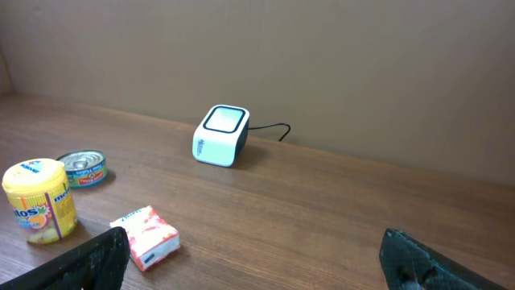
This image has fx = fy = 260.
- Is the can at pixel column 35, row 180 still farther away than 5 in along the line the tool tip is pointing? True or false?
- True.
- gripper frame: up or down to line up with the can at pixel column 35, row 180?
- Down.
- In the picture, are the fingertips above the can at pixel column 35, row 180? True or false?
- False.
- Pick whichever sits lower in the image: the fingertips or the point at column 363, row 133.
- The fingertips.
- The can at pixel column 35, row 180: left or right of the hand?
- Left.
